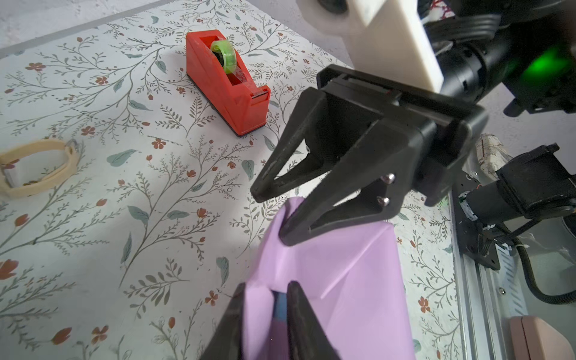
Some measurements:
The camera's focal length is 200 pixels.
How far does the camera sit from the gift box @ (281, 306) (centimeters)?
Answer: 8.7 centimeters.
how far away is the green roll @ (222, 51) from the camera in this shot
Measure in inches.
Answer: 11.4 inches.
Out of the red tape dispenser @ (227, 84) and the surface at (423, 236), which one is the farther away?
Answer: The surface at (423, 236).
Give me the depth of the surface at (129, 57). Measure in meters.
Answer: 0.335 meters.
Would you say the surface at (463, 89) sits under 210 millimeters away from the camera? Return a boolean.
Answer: True
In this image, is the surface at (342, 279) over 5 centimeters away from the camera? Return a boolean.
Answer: True
